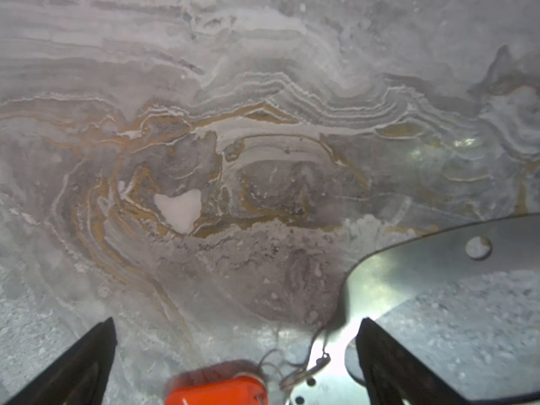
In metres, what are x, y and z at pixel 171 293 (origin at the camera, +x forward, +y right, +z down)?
(0.111, -0.045, 0.039)

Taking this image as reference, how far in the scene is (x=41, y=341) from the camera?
0.372ft

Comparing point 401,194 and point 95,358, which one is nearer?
point 95,358

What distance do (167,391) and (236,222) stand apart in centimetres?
8.5

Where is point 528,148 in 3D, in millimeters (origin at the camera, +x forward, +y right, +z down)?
(105, 92, -19)

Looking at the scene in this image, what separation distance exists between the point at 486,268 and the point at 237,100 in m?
0.115

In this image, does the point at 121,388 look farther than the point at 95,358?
Yes

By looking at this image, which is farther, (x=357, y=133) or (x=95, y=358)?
(x=357, y=133)

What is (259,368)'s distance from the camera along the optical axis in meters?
0.117

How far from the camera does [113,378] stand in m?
0.117

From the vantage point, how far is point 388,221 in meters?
0.108

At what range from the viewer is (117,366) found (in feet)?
0.379

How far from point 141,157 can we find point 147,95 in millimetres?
25

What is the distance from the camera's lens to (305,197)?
105mm

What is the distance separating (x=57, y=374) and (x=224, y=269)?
6.2cm

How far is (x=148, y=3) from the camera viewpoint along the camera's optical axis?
9.2cm

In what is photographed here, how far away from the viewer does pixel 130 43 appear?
0.309 ft

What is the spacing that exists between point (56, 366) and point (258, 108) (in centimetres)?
10.3

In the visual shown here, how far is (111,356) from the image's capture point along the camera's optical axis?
90 mm

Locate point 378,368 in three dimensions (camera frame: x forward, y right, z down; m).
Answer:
(0.089, 0.034, 0.050)

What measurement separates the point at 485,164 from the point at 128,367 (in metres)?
0.172
